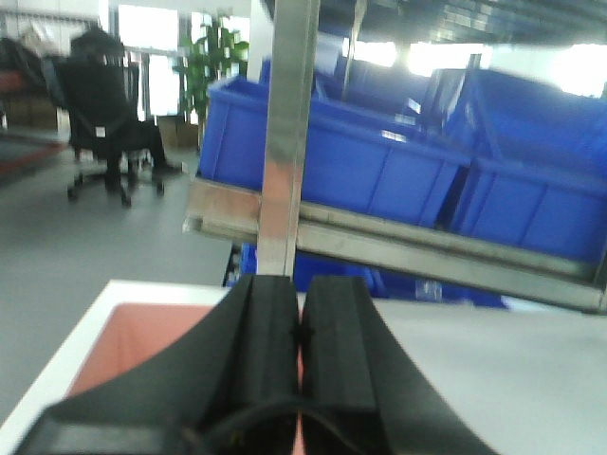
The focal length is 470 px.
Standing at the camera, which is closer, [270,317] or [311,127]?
[270,317]

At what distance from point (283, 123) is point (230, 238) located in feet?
0.773

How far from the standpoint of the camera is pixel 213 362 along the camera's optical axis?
3.01 inches

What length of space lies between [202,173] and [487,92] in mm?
734

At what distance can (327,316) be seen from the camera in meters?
0.097

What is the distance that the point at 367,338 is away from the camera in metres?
0.089

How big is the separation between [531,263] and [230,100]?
613 millimetres

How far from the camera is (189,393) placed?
0.218 feet

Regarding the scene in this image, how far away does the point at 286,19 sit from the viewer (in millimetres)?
700

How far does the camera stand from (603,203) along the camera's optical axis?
0.850m

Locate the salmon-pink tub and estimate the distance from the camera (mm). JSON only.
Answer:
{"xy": [134, 342], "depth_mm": 508}

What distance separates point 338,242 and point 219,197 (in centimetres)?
22.7

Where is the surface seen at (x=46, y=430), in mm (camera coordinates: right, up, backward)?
(-28, -26, -54)

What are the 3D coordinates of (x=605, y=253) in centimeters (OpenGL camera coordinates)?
(59.4, -8.7, -89.4)

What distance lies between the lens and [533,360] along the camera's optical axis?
82.2 cm

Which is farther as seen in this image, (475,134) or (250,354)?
(475,134)

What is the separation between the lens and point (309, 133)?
2.555ft
